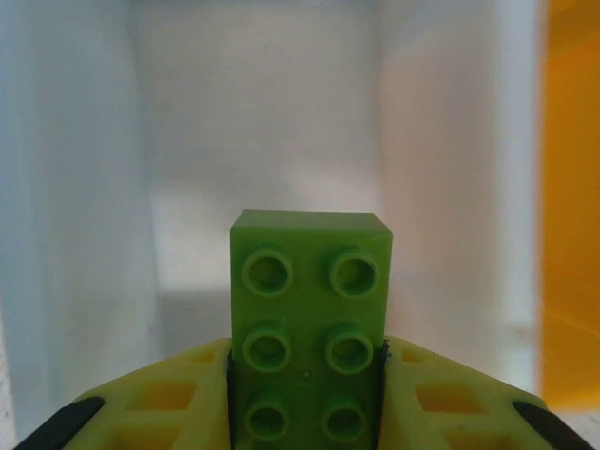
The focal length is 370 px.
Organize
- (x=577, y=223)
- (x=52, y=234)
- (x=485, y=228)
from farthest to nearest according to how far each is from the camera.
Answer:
(x=485, y=228)
(x=52, y=234)
(x=577, y=223)

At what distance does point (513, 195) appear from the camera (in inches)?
6.35

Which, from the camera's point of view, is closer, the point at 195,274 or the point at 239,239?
the point at 239,239

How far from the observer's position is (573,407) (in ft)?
0.393

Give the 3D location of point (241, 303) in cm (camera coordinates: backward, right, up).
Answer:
(-7.5, -1.2, -1.6)

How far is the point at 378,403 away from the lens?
0.061 meters

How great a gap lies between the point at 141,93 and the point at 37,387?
0.121 meters

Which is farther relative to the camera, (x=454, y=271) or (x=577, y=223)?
(x=454, y=271)

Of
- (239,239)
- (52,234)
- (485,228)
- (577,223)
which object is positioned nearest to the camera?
(239,239)

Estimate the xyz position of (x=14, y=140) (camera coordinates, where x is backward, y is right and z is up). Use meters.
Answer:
(-0.143, -0.111, 0.033)

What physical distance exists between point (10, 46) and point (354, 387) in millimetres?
171

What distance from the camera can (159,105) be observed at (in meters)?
0.147

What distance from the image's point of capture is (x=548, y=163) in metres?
0.138

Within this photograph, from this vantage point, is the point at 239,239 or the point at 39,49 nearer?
the point at 239,239

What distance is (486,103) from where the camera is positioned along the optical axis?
15.8 cm

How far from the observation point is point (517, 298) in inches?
6.18

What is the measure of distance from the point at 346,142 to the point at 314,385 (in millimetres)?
108

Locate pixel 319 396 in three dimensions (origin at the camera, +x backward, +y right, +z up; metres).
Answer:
(-0.077, 0.004, -0.036)

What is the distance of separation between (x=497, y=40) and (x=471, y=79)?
17 millimetres

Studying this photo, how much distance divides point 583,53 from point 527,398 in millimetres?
125

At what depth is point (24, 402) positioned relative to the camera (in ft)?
0.459

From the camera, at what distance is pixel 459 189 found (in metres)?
0.166
